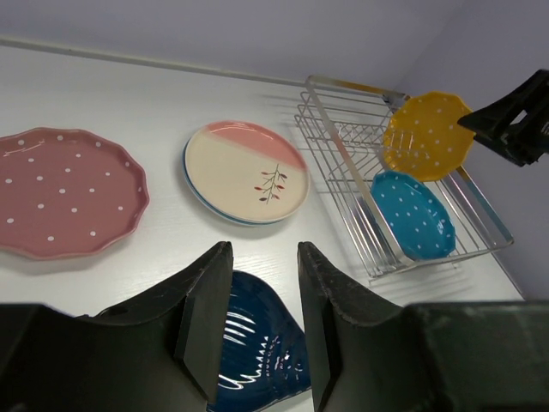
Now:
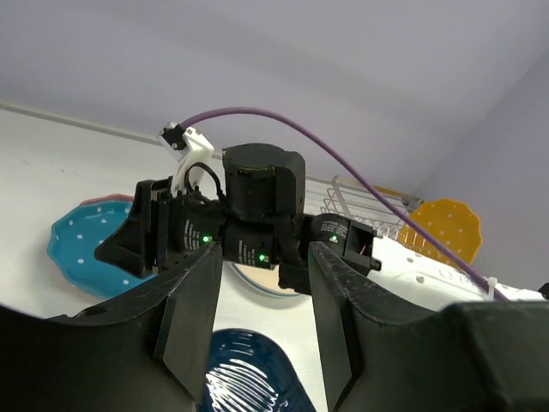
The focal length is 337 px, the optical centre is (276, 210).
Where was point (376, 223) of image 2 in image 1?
[358, 128]
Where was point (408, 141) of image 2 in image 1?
[391, 24]
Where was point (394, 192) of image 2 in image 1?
[374, 89]
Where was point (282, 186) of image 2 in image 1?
moved
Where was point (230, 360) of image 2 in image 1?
hidden
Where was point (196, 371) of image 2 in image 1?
on the gripper
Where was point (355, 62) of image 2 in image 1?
out of view
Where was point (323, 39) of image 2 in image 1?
out of view
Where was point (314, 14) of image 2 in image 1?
out of view
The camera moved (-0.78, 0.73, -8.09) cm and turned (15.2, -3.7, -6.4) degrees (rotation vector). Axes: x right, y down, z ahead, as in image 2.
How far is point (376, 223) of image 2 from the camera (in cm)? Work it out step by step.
Same point in image 1: (358, 128)
Lens distortion: small
With the camera's turn undone = (358, 128) rotated by (-15.2, 3.7, 6.4) degrees = (383, 229)
Disparity in x = 383 − 376 = 7 px, too small to triangulate
Depth by eye ≈ 90.2 cm
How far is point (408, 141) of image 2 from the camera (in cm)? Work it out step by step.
Same point in image 1: (391, 24)
Lens distortion: small
With the camera's turn undone = (391, 24) rotated by (-15.2, 3.7, 6.4) degrees = (417, 138)
Disparity in x = 417 − 408 = 9 px, too small to triangulate
Depth by eye ≈ 94.1 cm
